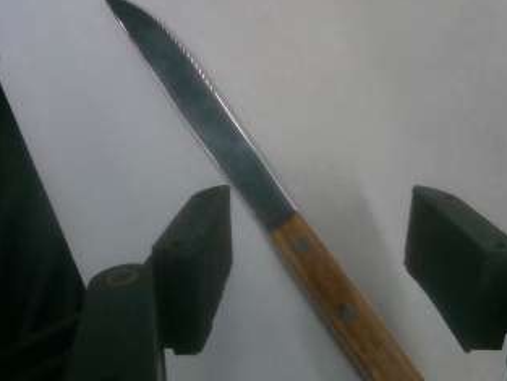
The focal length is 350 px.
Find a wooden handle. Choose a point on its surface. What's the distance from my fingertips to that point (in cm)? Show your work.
Where the fingertips would meet: pixel (315, 207), depth ≈ 11.2 cm
Wooden handle: pixel (378, 355), depth ≈ 11.7 cm
Ahead = object depth - fingertip depth = 11.7 - 11.2 = 0.5 cm
Right of the fingertips ≈ 2.1 cm
Down from the fingertips ≈ 5.0 cm
Total distance = √(ahead² + right² + down²) = √(0.5² + 2.1² + 5.0²) = 5.4 cm
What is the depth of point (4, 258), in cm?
17.3
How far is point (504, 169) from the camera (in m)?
0.131
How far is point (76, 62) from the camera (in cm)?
13.3
